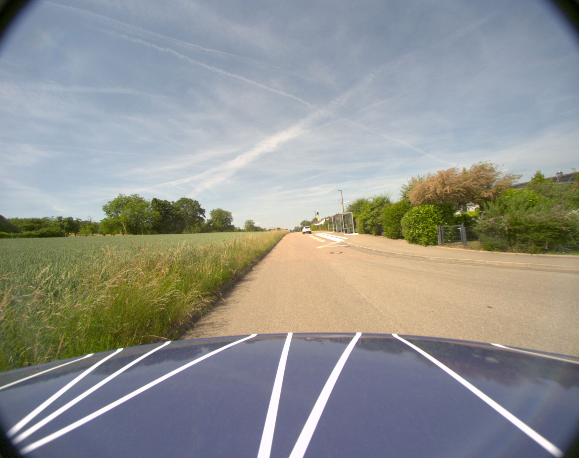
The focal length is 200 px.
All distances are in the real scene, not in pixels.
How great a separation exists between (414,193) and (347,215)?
14349 millimetres

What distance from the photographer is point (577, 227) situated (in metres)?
7.70

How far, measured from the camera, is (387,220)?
15829mm

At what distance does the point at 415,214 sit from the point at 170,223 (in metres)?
74.4

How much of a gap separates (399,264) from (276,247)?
39.0ft

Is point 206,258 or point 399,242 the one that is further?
point 399,242

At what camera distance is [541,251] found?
8.02 meters

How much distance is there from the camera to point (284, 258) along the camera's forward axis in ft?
38.9

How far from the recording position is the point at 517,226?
8.55m

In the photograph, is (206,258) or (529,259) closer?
(206,258)

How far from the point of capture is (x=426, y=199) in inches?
447

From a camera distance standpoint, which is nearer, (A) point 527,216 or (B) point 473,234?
(A) point 527,216

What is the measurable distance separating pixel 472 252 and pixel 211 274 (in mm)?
11644

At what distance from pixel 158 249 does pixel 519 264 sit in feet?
47.2

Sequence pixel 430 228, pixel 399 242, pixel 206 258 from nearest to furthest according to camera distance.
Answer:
pixel 206 258, pixel 430 228, pixel 399 242

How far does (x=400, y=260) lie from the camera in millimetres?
9614

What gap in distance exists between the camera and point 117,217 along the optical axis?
60.8 metres

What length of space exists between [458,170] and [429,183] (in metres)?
1.82

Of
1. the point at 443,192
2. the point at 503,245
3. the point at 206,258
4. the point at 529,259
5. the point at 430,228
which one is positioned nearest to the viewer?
the point at 206,258

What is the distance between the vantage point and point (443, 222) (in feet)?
37.0

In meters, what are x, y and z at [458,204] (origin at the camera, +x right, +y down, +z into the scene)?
(9.85, -1.59, 11.97)

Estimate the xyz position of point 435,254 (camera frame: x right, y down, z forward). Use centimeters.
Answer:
(707, 114, 992)

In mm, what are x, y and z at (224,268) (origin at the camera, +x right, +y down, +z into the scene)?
(-1885, 1052, 5764)
